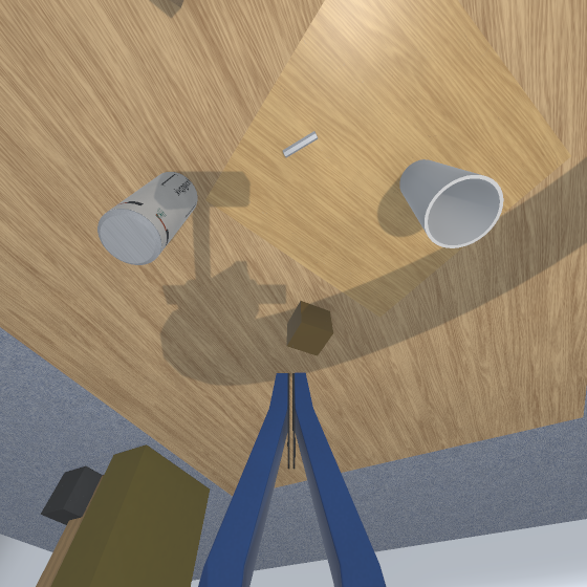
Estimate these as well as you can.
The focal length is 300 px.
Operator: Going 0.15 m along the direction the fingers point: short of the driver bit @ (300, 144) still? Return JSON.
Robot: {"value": true}
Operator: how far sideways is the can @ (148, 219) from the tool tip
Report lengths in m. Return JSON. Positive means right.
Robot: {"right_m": -0.120}
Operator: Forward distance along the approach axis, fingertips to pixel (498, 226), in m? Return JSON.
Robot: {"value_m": 0.293}
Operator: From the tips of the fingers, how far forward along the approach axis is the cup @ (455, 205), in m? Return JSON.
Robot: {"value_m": 0.238}
